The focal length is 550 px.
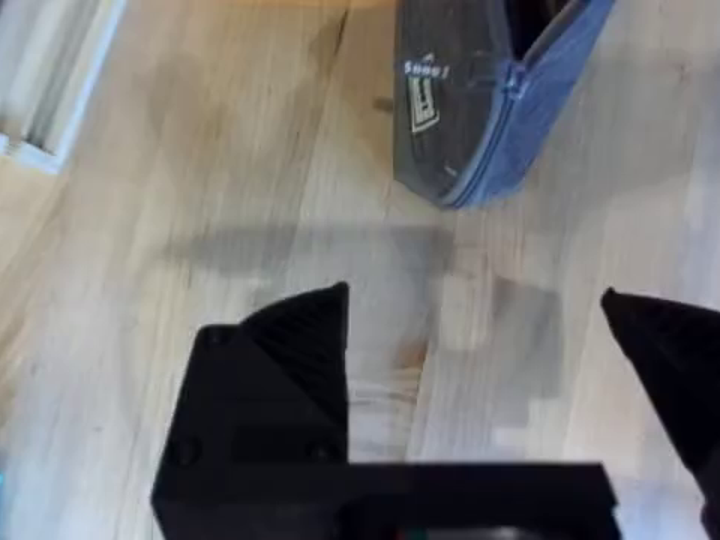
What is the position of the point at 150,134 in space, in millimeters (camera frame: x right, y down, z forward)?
(-125, -81, 326)

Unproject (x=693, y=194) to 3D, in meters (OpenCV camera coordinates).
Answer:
(0.203, -0.046, 0.336)

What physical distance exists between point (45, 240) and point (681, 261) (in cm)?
38.1

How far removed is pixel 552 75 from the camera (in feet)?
0.86

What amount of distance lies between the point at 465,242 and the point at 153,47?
222 mm

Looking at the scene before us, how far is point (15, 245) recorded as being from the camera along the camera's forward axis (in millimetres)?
319

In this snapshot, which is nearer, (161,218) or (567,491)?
(567,491)

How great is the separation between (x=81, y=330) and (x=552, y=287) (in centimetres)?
28.0

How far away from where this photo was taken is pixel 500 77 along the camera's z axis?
23.8 centimetres

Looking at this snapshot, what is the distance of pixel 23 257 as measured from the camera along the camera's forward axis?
0.32 metres

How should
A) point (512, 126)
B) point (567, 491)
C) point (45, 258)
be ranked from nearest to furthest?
point (567, 491) < point (512, 126) < point (45, 258)

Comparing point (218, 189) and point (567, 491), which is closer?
point (567, 491)

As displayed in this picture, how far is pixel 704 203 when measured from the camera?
1.103 ft

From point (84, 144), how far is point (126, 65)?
2.14 inches

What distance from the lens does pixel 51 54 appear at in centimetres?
30.8

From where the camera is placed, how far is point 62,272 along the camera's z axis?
1.047ft

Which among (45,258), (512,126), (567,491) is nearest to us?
(567,491)

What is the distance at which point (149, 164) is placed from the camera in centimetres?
32.5

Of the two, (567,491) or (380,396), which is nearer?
(567,491)

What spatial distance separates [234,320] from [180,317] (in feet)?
0.10

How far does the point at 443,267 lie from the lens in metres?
0.33

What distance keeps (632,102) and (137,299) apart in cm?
32.2

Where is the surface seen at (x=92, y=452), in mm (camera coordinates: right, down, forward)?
(-155, 105, 313)
